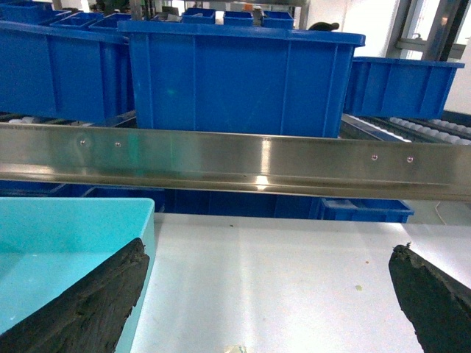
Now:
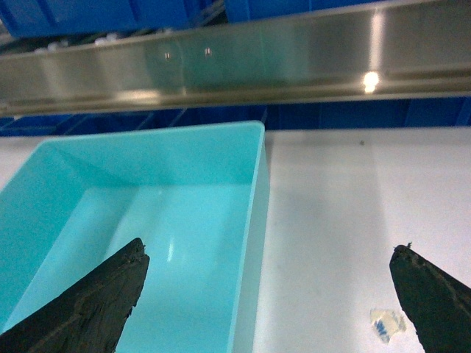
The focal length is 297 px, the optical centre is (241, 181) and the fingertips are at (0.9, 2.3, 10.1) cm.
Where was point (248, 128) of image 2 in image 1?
[142, 202]
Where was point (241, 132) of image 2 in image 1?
[136, 206]
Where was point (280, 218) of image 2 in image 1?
[159, 280]
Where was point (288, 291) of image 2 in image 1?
[159, 339]
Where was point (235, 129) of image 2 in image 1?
[131, 202]
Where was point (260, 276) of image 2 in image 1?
[135, 327]
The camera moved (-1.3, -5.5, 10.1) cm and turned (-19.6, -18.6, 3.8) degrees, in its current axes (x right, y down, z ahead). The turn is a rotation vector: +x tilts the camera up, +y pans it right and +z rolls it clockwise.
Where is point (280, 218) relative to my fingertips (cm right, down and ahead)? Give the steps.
Same point in image 1: (159, 280)
Lens distortion: small
Without the rotation = (159, 280) rotated by (19.6, 18.6, -3.8) degrees = (263, 174)
Shift in y = 174 - 218 = -44 px
Pixels from centre = 174 - 181 = -7 px
Depth = (focal length * move down - pixels from centre * move ahead) / shift = (297 * (-5.5) - (-7) * 10.1) / (-44) = (-1633.5 - (-70.7)) / (-44) = -1562.8 / (-44) = 35.5 cm
Right of the camera = (x - centre x) * depth / focal length = (280 - 241) * 35.5 / 297 = 4.7 cm
Down from the camera = (y - centre y) * depth / focal length = (218 - 181) * 35.5 / 297 = 4.4 cm
Offset = (right, down, depth) - fingertips = (4.7, 4.4, 35.5) - (0.9, 2.3, 10.1) = (3.8, 2.1, 25.4) cm
Between the fingers? no
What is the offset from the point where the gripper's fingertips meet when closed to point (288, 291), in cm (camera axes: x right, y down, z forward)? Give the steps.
Same point in image 1: (159, 339)
Lens distortion: small
Without the rotation = (159, 339) rotated by (19.6, 18.6, -3.8) degrees = (268, 223)
Shift in y = 223 - 291 = -68 px
Pixels from centre = 223 - 181 = 42 px
Depth = (focal length * move down - pixels from centre * move ahead) / shift = (297 * (-5.5) - 42 * 10.1) / (-68) = (-1633.5 - 424.2) / (-68) = -2057.7 / (-68) = 30.3 cm
Right of the camera = (x - centre x) * depth / focal length = (288 - 241) * 30.3 / 297 = 4.8 cm
Down from the camera = (y - centre y) * depth / focal length = (291 - 181) * 30.3 / 297 = 11.2 cm
Offset = (right, down, depth) - fingertips = (4.8, 11.2, 30.3) - (0.9, 2.3, 10.1) = (3.9, 8.9, 20.2) cm
Between the fingers? no
